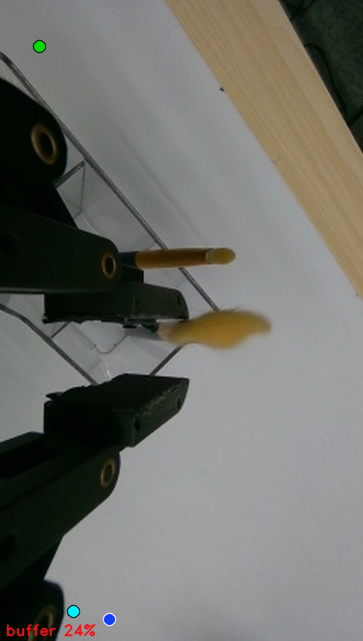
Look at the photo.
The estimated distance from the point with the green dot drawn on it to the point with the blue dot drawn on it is 0.402 m.
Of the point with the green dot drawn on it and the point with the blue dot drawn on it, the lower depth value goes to the point with the green dot drawn on it.
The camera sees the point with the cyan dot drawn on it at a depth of 0.243 m.
